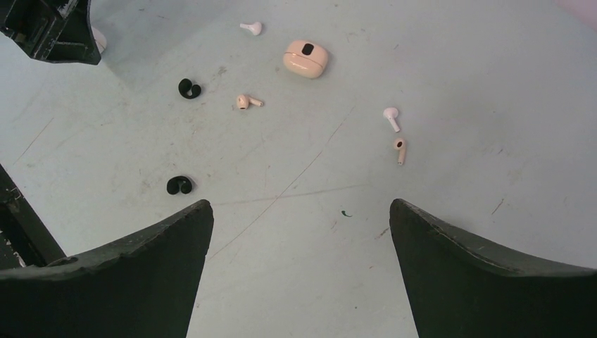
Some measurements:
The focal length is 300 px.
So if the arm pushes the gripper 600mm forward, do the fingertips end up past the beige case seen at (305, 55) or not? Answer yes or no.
yes
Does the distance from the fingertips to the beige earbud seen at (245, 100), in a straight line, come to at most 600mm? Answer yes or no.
yes
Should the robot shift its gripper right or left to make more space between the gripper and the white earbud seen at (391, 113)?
left
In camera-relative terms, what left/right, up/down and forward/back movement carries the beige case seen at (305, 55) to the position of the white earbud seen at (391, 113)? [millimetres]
right by 104mm, down by 71mm, back by 5mm
